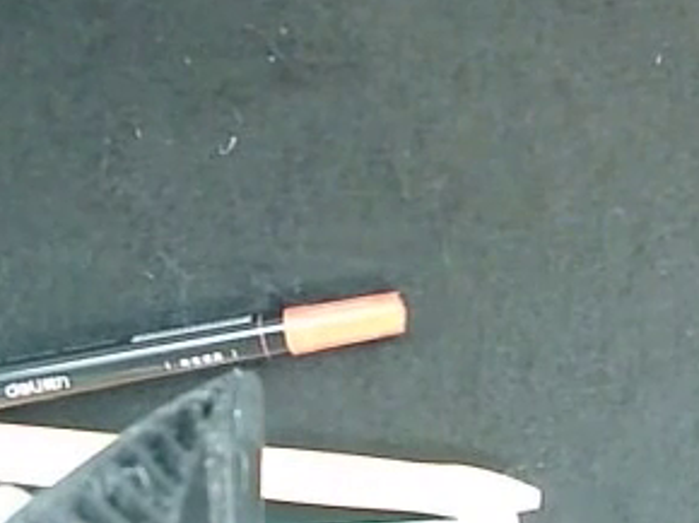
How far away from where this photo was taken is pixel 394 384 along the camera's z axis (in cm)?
24.8

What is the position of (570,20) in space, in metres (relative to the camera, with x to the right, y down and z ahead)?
(0.047, -0.052, 0.233)

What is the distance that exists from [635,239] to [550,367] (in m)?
0.034

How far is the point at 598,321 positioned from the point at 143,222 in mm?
105

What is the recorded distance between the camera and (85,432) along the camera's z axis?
0.257m

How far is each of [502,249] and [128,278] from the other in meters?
0.086

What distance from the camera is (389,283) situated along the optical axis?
24.5cm

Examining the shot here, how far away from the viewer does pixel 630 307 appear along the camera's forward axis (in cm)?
24.0

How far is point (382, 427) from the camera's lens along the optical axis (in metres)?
0.250

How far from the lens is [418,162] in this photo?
0.241 meters

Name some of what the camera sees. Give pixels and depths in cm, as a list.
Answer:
- pen [112, 362]: 24.8 cm

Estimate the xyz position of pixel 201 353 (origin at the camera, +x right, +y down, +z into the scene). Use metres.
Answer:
(-0.034, 0.021, 0.245)

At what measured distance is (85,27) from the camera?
245 mm

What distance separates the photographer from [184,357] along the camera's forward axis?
24.6 cm
